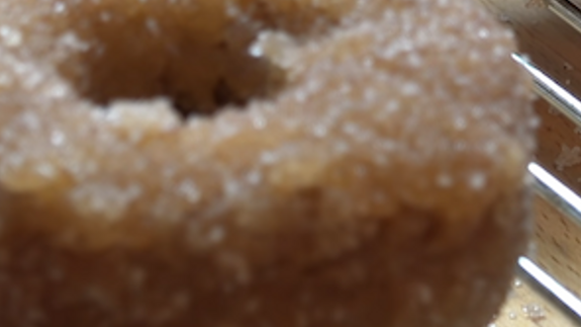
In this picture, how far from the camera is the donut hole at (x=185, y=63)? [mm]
Roughly 412 millimeters from the viewpoint.
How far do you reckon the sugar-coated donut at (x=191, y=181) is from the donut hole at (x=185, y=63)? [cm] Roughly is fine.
4 centimeters
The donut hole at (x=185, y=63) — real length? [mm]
24 millimeters or so.
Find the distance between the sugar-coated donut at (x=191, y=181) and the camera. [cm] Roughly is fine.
Its depth is about 38 centimeters.
